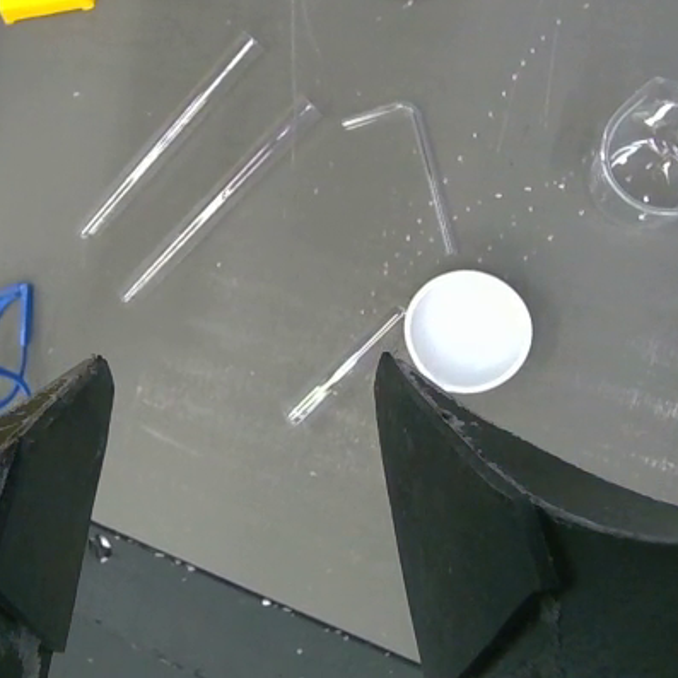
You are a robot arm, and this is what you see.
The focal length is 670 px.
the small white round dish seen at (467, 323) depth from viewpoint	14.4 in
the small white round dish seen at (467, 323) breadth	2.6 in
